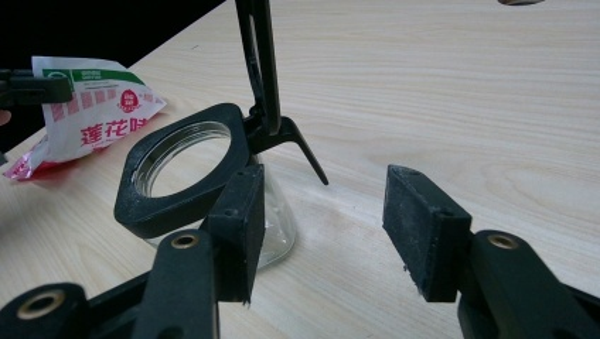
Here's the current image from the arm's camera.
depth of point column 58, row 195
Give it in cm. approximately 32.9 centimetres
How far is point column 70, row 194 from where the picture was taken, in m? approximately 0.324 metres
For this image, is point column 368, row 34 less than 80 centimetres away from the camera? yes
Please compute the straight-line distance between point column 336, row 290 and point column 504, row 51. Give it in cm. approximately 26.1 centimetres
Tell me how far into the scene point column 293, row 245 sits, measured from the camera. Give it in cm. approximately 20.2 centimetres
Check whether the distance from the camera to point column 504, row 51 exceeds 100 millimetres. yes
